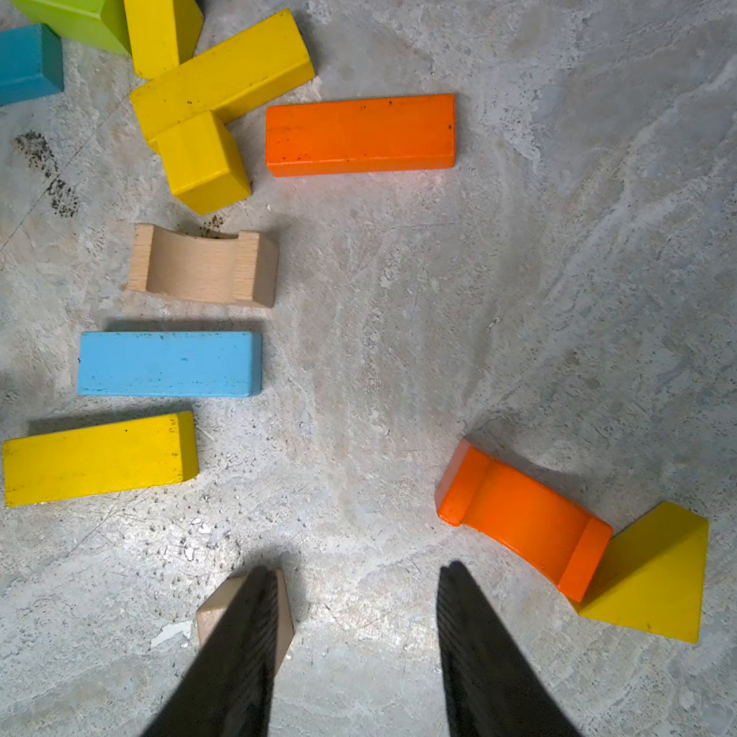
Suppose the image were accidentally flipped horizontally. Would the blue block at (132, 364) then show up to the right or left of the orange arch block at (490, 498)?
right

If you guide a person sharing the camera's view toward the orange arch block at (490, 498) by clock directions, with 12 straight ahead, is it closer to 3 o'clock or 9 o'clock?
3 o'clock

